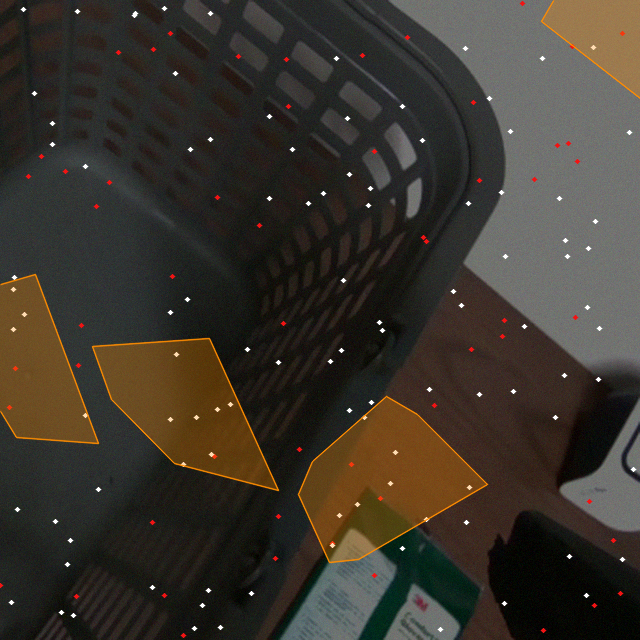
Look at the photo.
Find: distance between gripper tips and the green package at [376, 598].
0.442 meters
